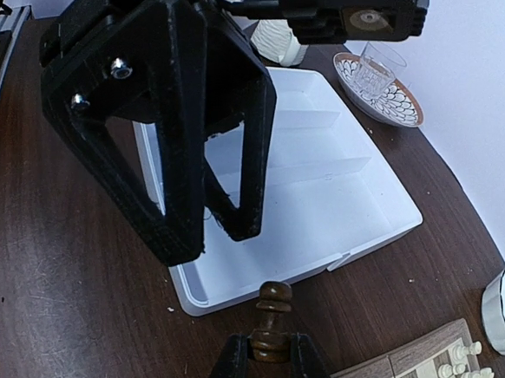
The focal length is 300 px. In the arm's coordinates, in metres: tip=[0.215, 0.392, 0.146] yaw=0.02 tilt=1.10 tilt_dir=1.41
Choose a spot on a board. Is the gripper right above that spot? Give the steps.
Board: at (403, 375)
Going straight down, the gripper lands at: (268, 349)
Gap right in the picture: about 0.171 m
Gap up in the picture: about -0.016 m
Picture right, in the arm's axes = (cos(yaw), sin(yaw)) = (cos(0.02), sin(0.02)) = (1.000, 0.020)
Picture up, in the arm's axes = (-sin(yaw), cos(yaw)) = (-0.020, 1.000)
Move = gap right * picture right + gap up * picture up = 0.171 * (1.000, 0.020) + (-0.016) * (-0.020, 1.000) = (0.171, -0.013) m
New position = tip + move = (0.215, 0.392) + (0.171, -0.013) = (0.386, 0.379) m
Length of the move = sqrt(0.171^2 + (-0.013)^2) = 0.171 m
Lined up (within 0.02 m)? 0.171 >= 0.02, so no
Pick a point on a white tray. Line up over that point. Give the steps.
White tray: at (337, 203)
Going straight down, the gripper lands at: (268, 349)
Gap right in the picture: about 0.133 m
Gap up in the picture: about 0.178 m
Picture right, in the arm's axes = (cos(yaw), sin(yaw)) = (cos(0.02), sin(0.02)) = (1.000, 0.020)
Picture up, in the arm's axes = (-sin(yaw), cos(yaw)) = (-0.020, 1.000)
Move = gap right * picture right + gap up * picture up = 0.133 * (1.000, 0.020) + 0.178 * (-0.020, 1.000) = (0.129, 0.181) m
New position = tip + move = (0.215, 0.392) + (0.129, 0.181) = (0.344, 0.573) m
Length of the move = sqrt(0.129^2 + 0.181^2) = 0.222 m
Lined up already (within 0.02 m)? 0.222 >= 0.02, so no
